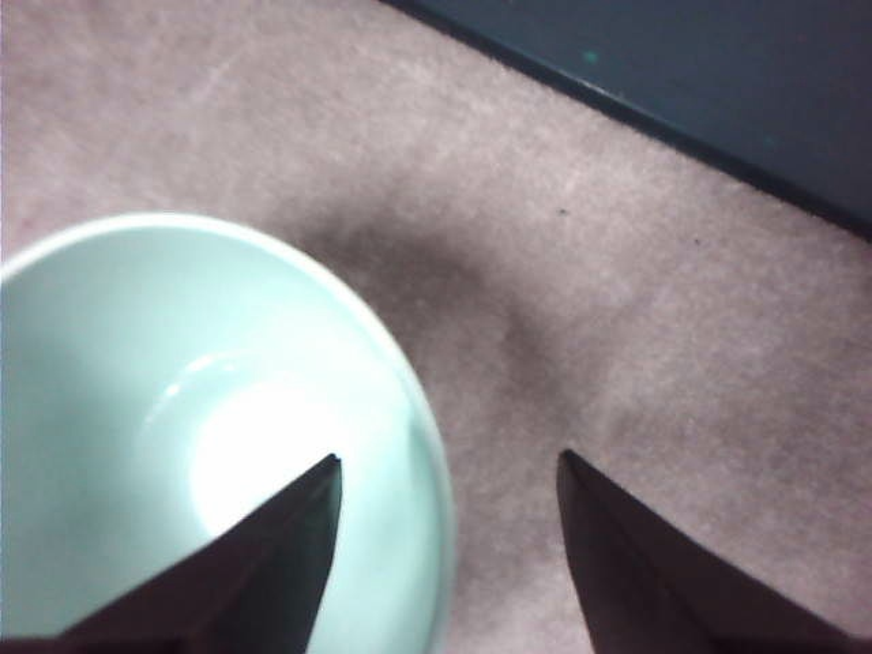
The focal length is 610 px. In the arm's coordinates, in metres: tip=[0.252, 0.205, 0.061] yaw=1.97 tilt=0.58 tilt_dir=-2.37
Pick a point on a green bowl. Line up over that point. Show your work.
Green bowl: pixel (188, 361)
Spot straight below the gripper: (453, 472)
Offset right in the picture ≈ -0.077 m
Offset up in the picture ≈ 0.025 m
Picture right, in the arm's axes = (cos(yaw), sin(yaw)) = (cos(1.97), sin(1.97)) = (-0.389, 0.921)
Picture up, in the arm's axes = (-sin(yaw), cos(yaw)) = (-0.921, -0.389)
Move = offset right * picture right + offset up * picture up = -0.077 * (-0.389, 0.921) + 0.025 * (-0.921, -0.389) = (0.007, -0.081) m
Goal = tip + move = (0.252, 0.205) + (0.007, -0.081) = (0.259, 0.124) m
Length of the move = sqrt(0.007^2 + (-0.081)^2) = 0.081 m
Lined up before moving (within 0.02 m)? 0.081 >= 0.02, so no
